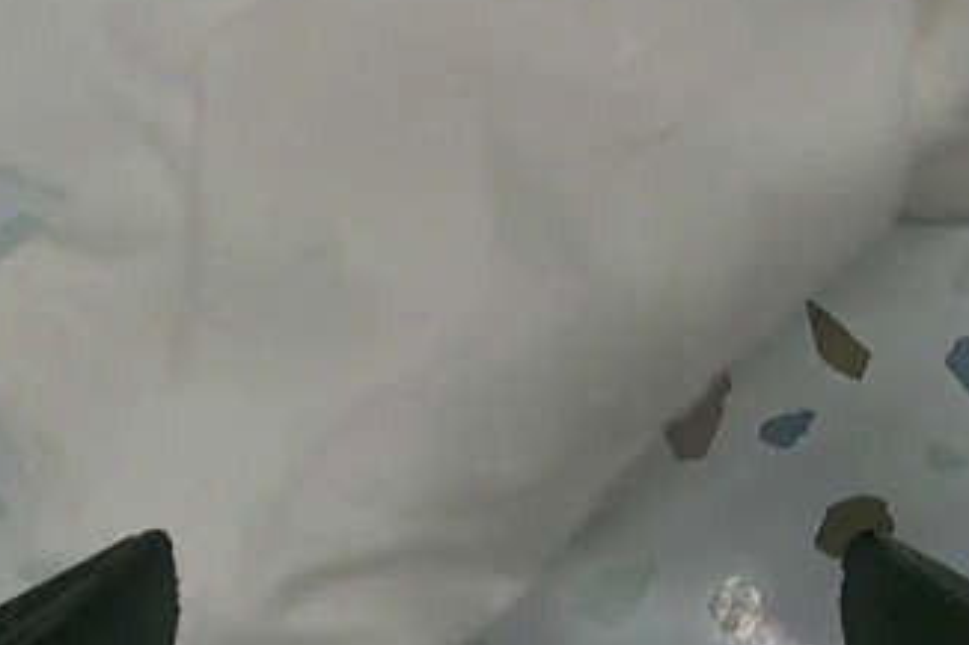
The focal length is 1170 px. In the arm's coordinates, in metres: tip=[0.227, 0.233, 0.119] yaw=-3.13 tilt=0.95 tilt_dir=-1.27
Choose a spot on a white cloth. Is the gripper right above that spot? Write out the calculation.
White cloth: at (450, 147)
Going straight down, the gripper lands at: (696, 516)
Gap right in the picture: about -0.043 m
Gap up in the picture: about 0.075 m
Picture right, in the arm's axes = (cos(yaw), sin(yaw)) = (cos(-3.13), sin(-3.13)) = (-1.000, -0.012)
Picture up, in the arm's axes = (-sin(yaw), cos(yaw)) = (0.012, -1.000)
Move = gap right * picture right + gap up * picture up = -0.043 * (-1.000, -0.012) + 0.075 * (0.012, -1.000) = (0.044, -0.074) m
Target = tip + move = (0.227, 0.233) + (0.044, -0.074) = (0.271, 0.159) m
Distance to move = sqrt(0.044^2 + (-0.074)^2) = 0.086 m
Lined up (within 0.02 m)? 0.086 >= 0.02, so no
